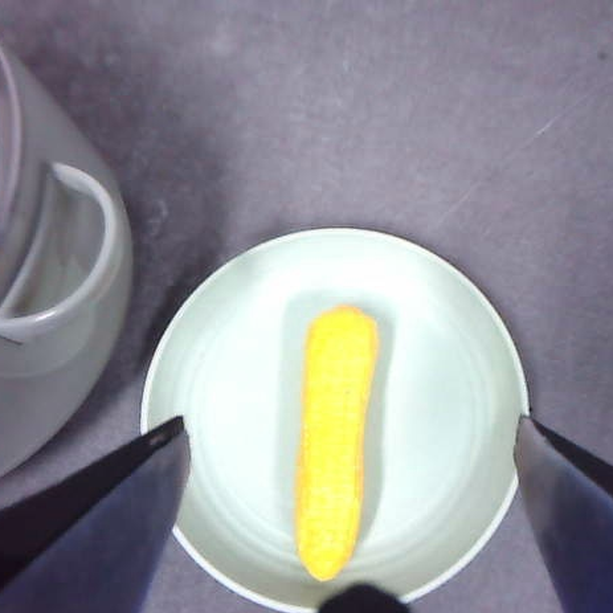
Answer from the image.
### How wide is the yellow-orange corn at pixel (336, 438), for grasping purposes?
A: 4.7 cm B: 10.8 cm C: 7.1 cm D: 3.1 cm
D

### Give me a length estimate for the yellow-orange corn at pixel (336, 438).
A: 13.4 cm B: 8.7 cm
A

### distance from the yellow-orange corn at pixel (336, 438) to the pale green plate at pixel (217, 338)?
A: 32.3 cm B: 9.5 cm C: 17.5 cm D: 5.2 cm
B

